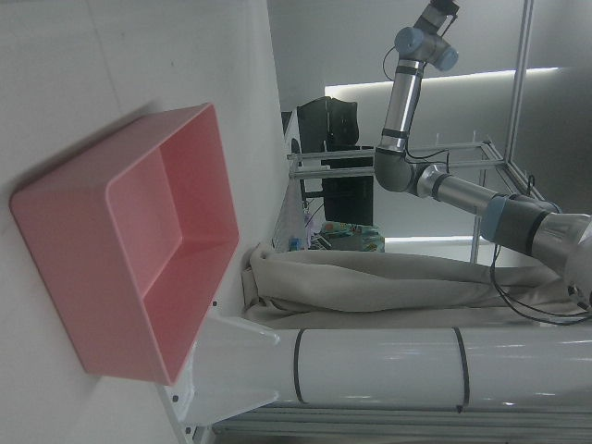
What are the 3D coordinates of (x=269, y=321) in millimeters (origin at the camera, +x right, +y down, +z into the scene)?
(-68, 244, 1046)

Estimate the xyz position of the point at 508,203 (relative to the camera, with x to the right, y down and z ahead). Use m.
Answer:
(0.476, -0.040, 0.963)

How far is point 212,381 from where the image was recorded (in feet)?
2.25

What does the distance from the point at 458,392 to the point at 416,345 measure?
0.09m

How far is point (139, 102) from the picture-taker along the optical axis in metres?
0.61

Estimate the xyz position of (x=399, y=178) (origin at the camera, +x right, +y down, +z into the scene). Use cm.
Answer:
(29.0, -12.5, 121.9)

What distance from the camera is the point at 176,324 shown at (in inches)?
21.42

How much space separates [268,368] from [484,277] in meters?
0.59

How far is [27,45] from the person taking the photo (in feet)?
1.34

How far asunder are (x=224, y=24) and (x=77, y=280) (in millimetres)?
868

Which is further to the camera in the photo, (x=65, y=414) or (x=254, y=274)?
(x=254, y=274)

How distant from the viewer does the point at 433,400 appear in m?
0.66

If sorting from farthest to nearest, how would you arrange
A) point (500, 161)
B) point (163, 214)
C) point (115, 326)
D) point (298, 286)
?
point (500, 161) > point (298, 286) > point (163, 214) > point (115, 326)

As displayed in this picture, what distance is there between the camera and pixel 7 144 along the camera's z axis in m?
0.38

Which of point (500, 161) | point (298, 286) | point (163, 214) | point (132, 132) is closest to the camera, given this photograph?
point (132, 132)

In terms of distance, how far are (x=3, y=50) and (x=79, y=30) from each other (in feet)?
0.42

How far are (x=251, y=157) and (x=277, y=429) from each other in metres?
0.72

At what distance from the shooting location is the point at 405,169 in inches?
47.56

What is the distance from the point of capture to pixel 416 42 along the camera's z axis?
1143 millimetres

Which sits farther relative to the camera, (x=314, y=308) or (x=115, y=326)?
(x=314, y=308)

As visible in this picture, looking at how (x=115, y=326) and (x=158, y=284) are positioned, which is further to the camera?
(x=158, y=284)

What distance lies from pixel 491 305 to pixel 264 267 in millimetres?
547

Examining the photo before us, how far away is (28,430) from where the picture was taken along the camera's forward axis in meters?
0.38
